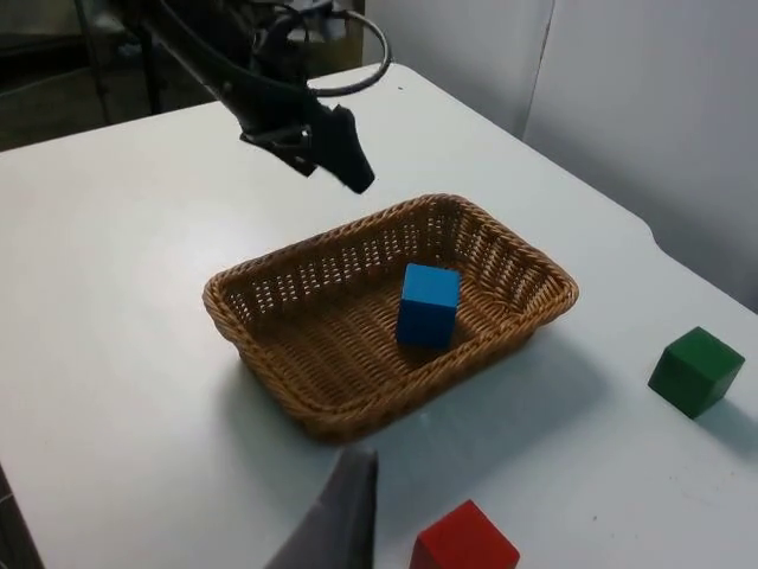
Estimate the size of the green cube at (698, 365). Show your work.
Physical size ~ 6.9 cm
Endpoints: (671, 404), (718, 339)
Apparent size = sqrt((718 - 671)**2 + (404 - 339)**2) = 80 px
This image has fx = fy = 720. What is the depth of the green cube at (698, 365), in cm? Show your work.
Distance = focal length * physical size / apparent size = 720 * 6.9 / 80 = 62.1 cm
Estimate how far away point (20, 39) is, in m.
2.39
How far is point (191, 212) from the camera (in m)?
0.79
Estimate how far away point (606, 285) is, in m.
0.76
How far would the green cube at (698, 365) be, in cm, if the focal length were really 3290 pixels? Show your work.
Distance = focal length * physical size / apparent size = 3290 * 6.9 / 80 = 283.8 cm
